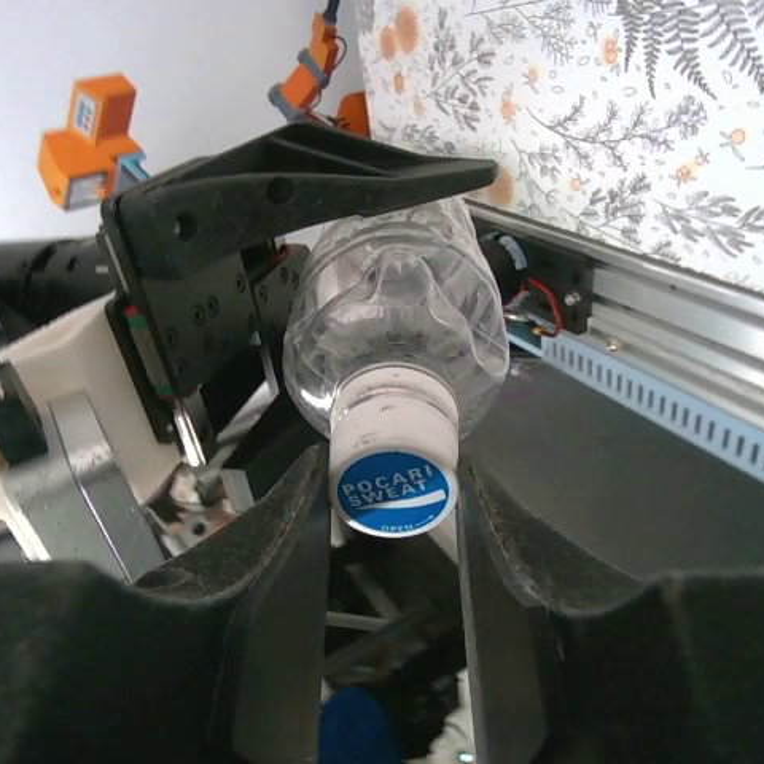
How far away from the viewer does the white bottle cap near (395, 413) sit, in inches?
5.2 in
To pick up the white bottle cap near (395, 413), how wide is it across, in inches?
1.0 in
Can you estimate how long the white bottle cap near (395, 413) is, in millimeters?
38 mm
